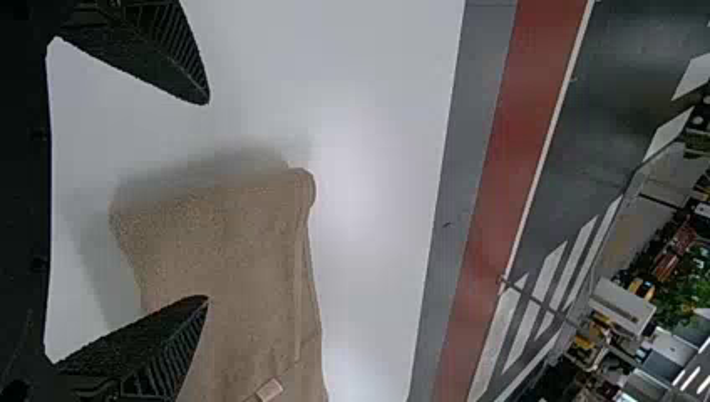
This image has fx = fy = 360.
Figure out whether point <705, 129> or point <575, 245> is nearer the camera. Reply in plain English.
Point <575, 245> is nearer the lens.
Checking: how far is point <555, 245> from my camera right now? Reply in plain English.
Close to 13.8 feet.
closer to camera: point <91, 82> or point <483, 37>? Reply in plain English.
Point <91, 82>, I think.
How far do you reckon point <555, 245> is from point <630, 233>? Reply in plain English.
I'd say 13.6 feet.
Is point <630, 233> in excess of 12 feet from the lens? Write 1 for yes and 0 for no.
1
Could you estimate how far point <665, 242> is from the camera? Reply in plain English.
The camera is 29.6 feet from point <665, 242>.
Determine the distance from point <705, 129> to point <483, 37>. Reply in plain English.
Close to 23.7 feet.
